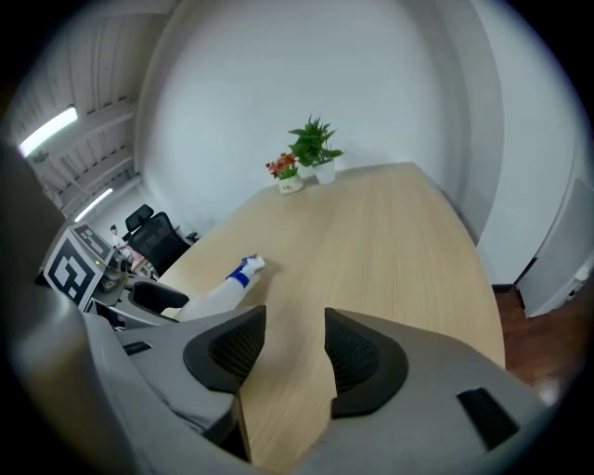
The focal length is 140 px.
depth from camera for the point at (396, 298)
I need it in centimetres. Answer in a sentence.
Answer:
The z-distance from the camera to the point at (396, 298) is 17.4 cm.
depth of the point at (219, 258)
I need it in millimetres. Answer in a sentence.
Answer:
The point at (219, 258) has a depth from the camera of 471 mm.
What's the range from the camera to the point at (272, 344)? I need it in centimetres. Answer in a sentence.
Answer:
The estimated depth of the point at (272, 344) from the camera is 19.1 cm.
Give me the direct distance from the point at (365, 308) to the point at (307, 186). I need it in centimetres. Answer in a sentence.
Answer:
The direct distance between the point at (365, 308) and the point at (307, 186) works out to 66.8 cm.
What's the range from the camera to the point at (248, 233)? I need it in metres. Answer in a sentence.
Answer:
The camera sees the point at (248, 233) at a depth of 0.542 m.
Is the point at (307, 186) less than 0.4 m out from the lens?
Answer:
No
